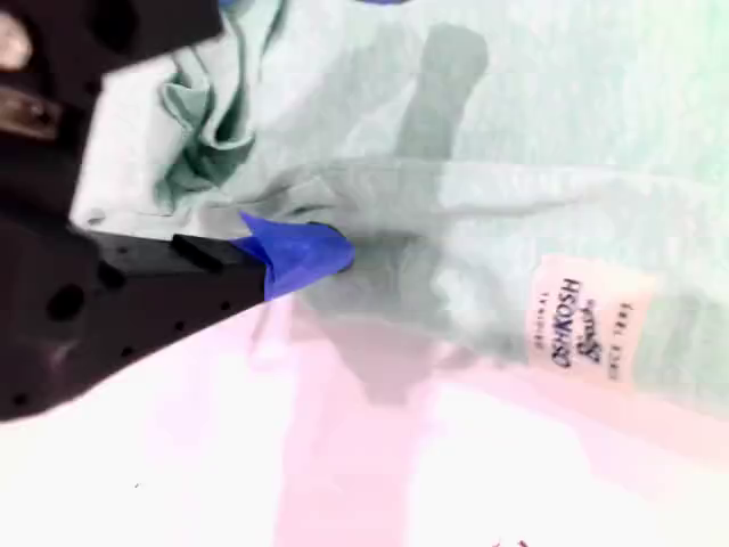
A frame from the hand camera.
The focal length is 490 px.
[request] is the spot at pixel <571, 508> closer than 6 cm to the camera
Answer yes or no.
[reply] no
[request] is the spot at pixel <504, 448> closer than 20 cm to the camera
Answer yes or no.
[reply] yes
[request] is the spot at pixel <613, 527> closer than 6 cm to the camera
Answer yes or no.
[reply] no
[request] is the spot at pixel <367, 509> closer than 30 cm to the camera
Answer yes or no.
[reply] yes
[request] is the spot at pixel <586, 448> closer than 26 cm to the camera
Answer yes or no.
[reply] yes
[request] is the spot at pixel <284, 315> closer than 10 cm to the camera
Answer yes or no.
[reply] no
